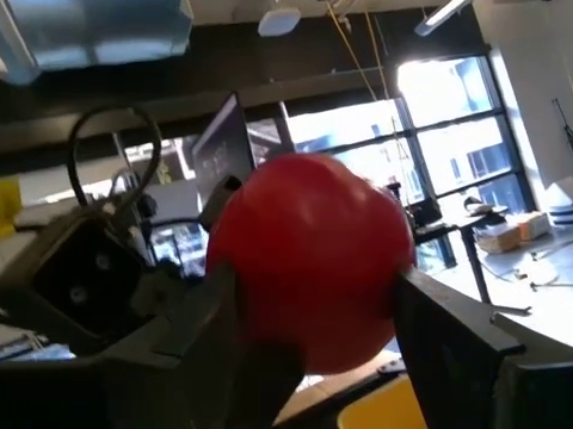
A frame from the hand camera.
- I need to know: is the point at (x=474, y=248) nearer the camera than the point at (x=319, y=18) is? (Y/N)
- Y
- I need to know: is the point at (x=431, y=228) nearer the camera than the point at (x=221, y=28) is? (Y/N)
- Y
- I need to know: is the point at (x=339, y=91) nearer the camera than the point at (x=106, y=124) is? (Y/N)
- N
- Quick one: depth of the point at (x=156, y=53), in feet?
- Approximately 9.7 feet.
- Let me check the distance from the point at (x=106, y=124) to the point at (x=339, y=91). In feet, please.
- approx 7.8 feet
